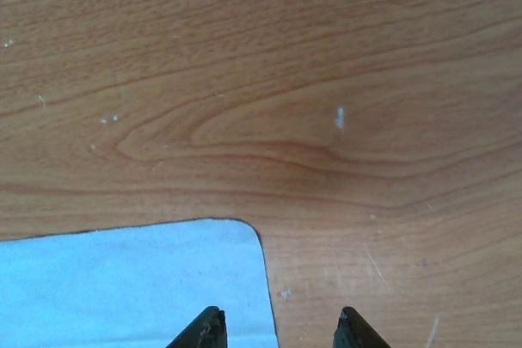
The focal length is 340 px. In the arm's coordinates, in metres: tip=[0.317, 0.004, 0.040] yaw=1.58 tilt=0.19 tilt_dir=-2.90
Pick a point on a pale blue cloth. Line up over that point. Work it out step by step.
Pale blue cloth: pixel (95, 301)
Spot straight below the gripper: (284, 264)
Gap right in the picture ~ -0.078 m
Gap up in the picture ~ -0.017 m
Picture right, in the arm's axes = (cos(yaw), sin(yaw)) = (cos(1.58), sin(1.58)) = (-0.009, 1.000)
Picture up, in the arm's axes = (-sin(yaw), cos(yaw)) = (-1.000, -0.009)
Move = gap right * picture right + gap up * picture up = -0.078 * (-0.009, 1.000) + (-0.017) * (-1.000, -0.009) = (0.018, -0.078) m
New position = tip + move = (0.317, 0.004) + (0.018, -0.078) = (0.335, -0.074) m
Length of the move = sqrt(0.018**2 + (-0.078)**2) = 0.080 m
Already lined up (within 0.02 m)? 0.080 >= 0.02, so no
